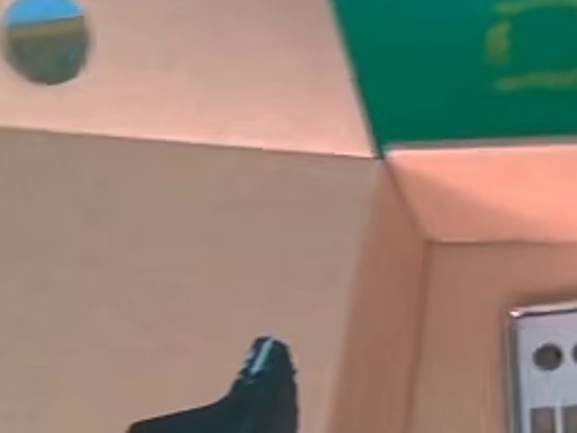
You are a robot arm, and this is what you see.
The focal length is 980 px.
The z-distance from the camera to the spot at pixel 501,12 is 31 cm.
The straight-line distance between the spot at pixel 407,272 and the spot at pixel 468,214 is 2 cm.
The range from the camera to the spot at pixel 468,214 is 26 cm.
The distance from the camera to the spot at pixel 454,342 is 26 cm.
When the spot at pixel 90,250 and the spot at pixel 537,84 are compared by camera distance, the farther is the spot at pixel 537,84.
